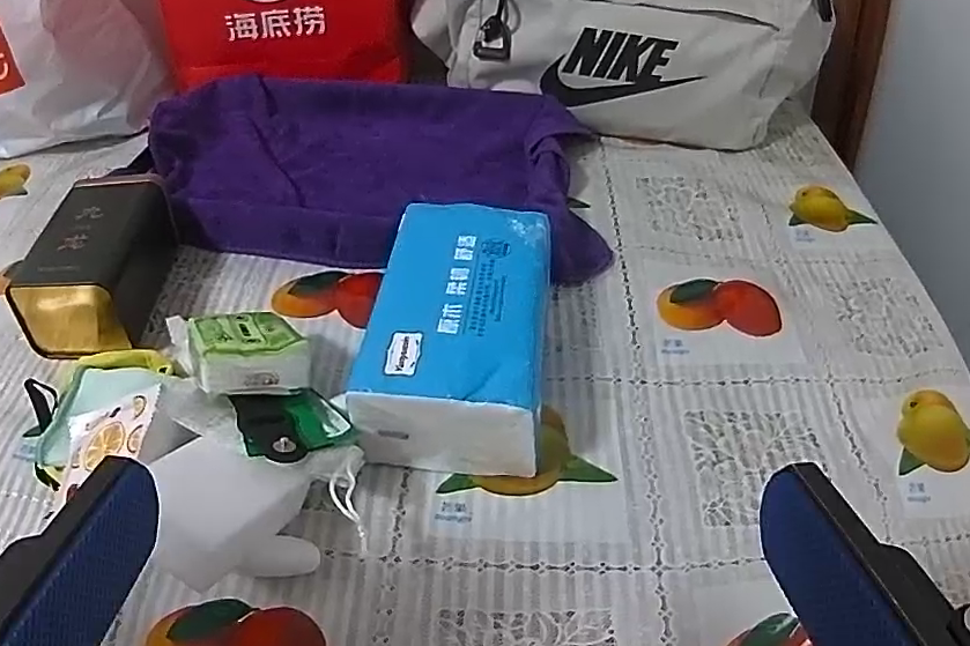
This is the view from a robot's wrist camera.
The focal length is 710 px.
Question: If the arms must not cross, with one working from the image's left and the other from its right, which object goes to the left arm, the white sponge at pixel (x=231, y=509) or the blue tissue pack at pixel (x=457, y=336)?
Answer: the white sponge

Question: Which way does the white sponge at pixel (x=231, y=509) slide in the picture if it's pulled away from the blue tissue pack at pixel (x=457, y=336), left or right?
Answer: left

